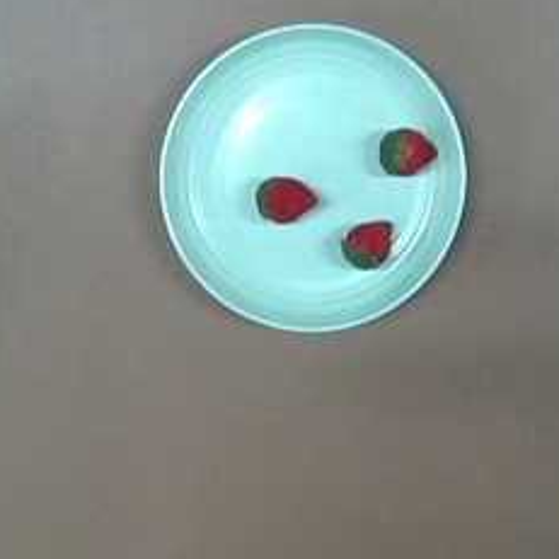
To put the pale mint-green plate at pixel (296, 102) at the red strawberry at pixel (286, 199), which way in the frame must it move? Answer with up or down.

Down.

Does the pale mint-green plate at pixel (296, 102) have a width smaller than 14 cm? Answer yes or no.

No.

